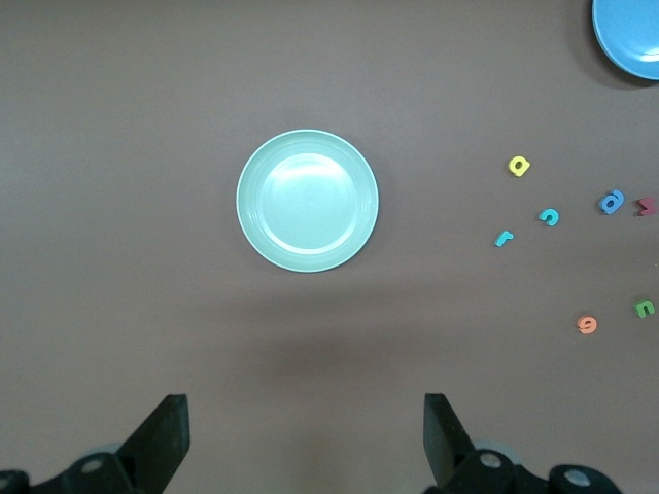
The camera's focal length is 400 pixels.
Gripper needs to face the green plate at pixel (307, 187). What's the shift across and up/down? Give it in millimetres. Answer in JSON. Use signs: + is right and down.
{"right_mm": -27, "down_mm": -117}
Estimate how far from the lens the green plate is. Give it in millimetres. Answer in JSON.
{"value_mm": 571}
